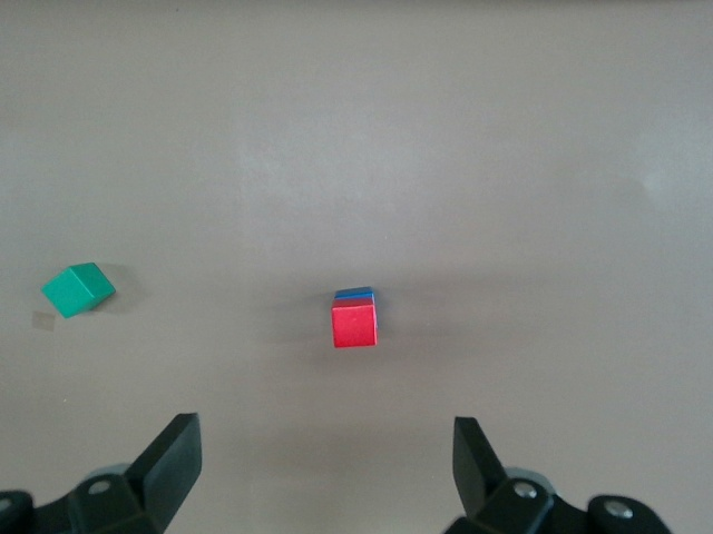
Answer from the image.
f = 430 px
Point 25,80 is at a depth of 54.8 centimeters.
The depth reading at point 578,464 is 62.7 centimeters.
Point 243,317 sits 59.2 centimeters from the camera.
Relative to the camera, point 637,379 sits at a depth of 61.2 centimeters.
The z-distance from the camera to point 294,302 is 59.0 centimeters.
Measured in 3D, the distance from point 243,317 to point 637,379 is 56.6 centimeters.
